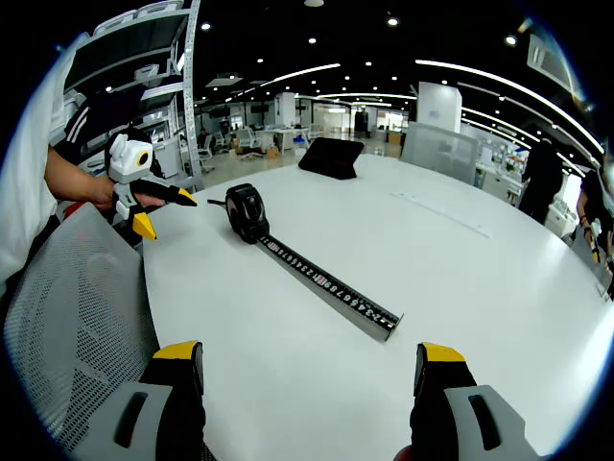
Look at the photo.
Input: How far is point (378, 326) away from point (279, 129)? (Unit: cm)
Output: 552.7 centimetres
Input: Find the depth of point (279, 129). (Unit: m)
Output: 4.677 metres
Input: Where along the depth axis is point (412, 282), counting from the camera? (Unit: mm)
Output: 237 millimetres
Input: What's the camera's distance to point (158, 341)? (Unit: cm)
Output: 15.9 centimetres
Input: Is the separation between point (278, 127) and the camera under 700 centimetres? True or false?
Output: true
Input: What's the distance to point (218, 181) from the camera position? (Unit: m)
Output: 2.998 metres
